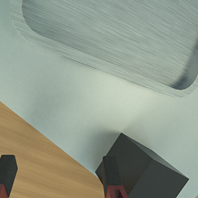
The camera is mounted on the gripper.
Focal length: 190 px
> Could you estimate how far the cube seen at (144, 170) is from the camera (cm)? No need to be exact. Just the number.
15
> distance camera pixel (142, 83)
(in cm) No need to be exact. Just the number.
16
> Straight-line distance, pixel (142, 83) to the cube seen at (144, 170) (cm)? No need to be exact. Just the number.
7
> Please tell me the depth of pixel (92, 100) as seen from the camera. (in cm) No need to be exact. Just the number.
17
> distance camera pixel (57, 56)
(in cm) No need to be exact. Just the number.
14
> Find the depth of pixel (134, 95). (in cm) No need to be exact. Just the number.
18
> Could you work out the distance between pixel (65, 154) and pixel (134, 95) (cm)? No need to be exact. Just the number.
8
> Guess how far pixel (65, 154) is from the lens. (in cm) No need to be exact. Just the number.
17
